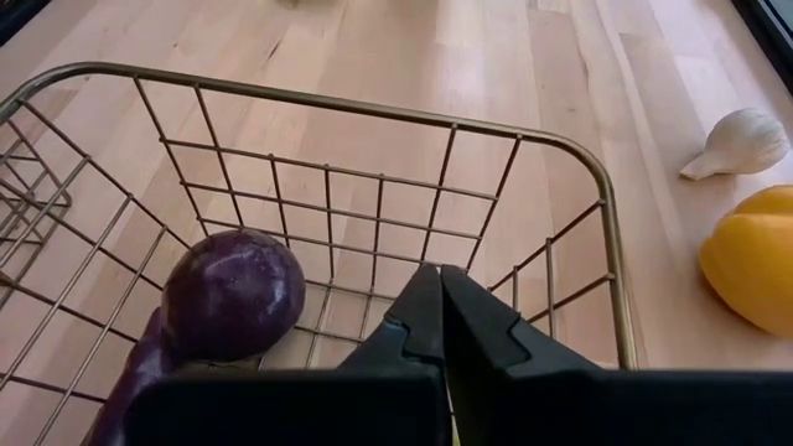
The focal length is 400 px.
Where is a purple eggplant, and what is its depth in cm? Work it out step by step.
Position in the image: (236, 285)
Edges: (161, 306), (305, 285)
Size in pixels = √((305 - 161)² + (306 - 285)²) = 146 px
Actual size ≈ 6.7 cm
Depth = focal length × actual size / size in pixels = 400 × 6.7 / 146 = 18.4 cm
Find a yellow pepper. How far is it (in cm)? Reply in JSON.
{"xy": [747, 249], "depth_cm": 22.1}
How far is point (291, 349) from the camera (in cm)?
22.3
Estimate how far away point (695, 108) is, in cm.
36.0
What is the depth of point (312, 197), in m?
0.280
